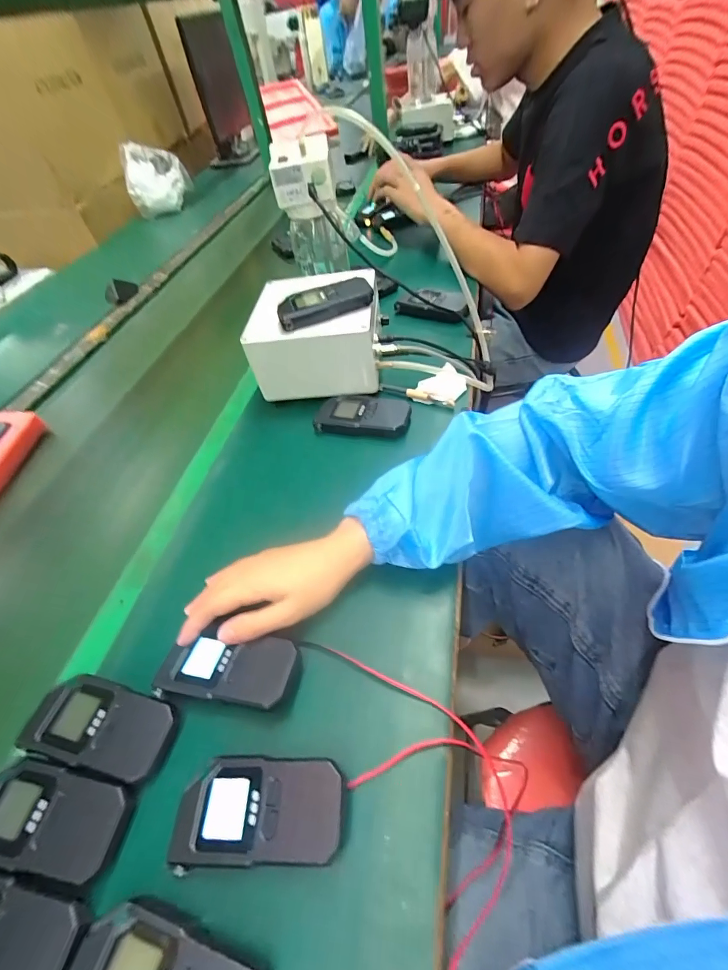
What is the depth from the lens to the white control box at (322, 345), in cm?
54.8
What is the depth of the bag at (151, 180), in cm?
116.5
